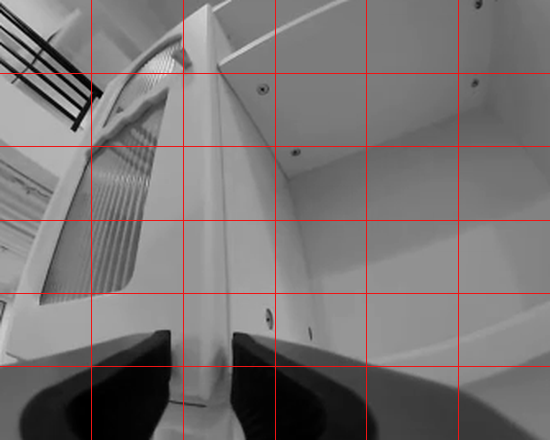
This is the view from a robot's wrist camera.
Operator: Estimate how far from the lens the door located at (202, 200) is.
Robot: 14.5 centimetres
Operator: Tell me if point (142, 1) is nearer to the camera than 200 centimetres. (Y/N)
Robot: N
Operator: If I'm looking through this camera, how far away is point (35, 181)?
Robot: 121.0 centimetres
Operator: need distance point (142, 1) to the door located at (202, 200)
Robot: 449.9 centimetres
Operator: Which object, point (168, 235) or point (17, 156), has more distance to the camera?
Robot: point (17, 156)
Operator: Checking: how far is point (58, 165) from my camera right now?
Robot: 127.0 centimetres
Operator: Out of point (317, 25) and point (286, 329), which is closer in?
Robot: point (286, 329)
